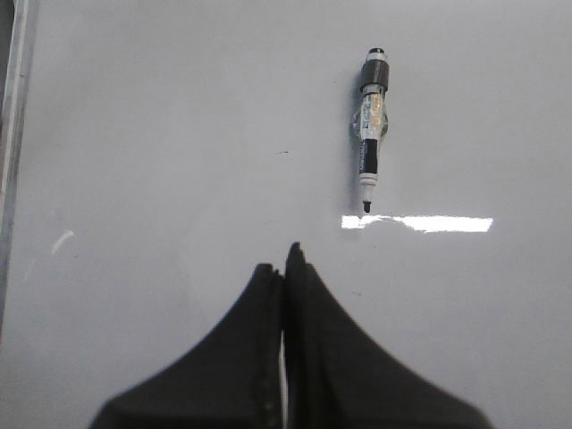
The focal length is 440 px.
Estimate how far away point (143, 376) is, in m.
0.358
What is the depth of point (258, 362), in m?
0.072
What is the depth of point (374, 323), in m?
0.352
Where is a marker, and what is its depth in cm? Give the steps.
Pixel: (370, 120)
Edge pixels: (368, 212), (371, 49)
Size in pixels = √((371 − 368)² + (212 − 49)²) = 163 px
Physical size ≈ 13.6 cm
Distance = focal length × physical size / size in pixels = 440 × 13.6 / 163 = 36.7 cm
